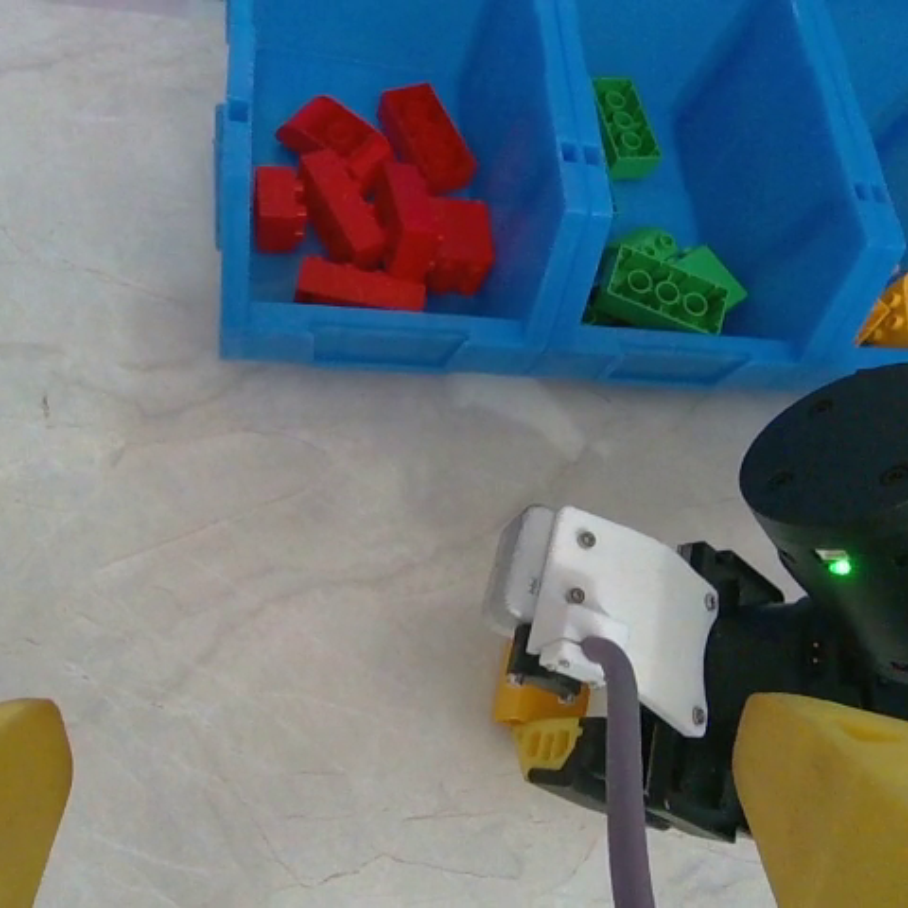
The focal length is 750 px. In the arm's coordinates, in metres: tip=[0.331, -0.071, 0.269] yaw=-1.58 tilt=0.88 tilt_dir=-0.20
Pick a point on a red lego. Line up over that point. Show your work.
Red lego: pixel (419, 127)
Spot straight below the gripper: (264, 765)
Offset right in the image ≈ 0.063 m
Offset up in the image ≈ 0.335 m
Image right, in the arm's axes = (cos(yaw), sin(yaw)) = (cos(-1.58), sin(-1.58)) = (-0.009, -1.000)
Image up, in the arm's axes = (-sin(yaw), cos(yaw)) = (1.000, -0.009)
Move = offset right × image right + offset up × image up = 0.063 × (-0.009, -1.000) + 0.335 × (1.000, -0.009) = (0.334, -0.066) m
Target = tip + move = (0.331, -0.071) + (0.334, -0.066) = (0.665, -0.137) m
Length of the move = √(0.334² + (-0.066)²) = 0.340 m
Lined up before moving (within 0.02 m)? 0.340 ≥ 0.02, so no
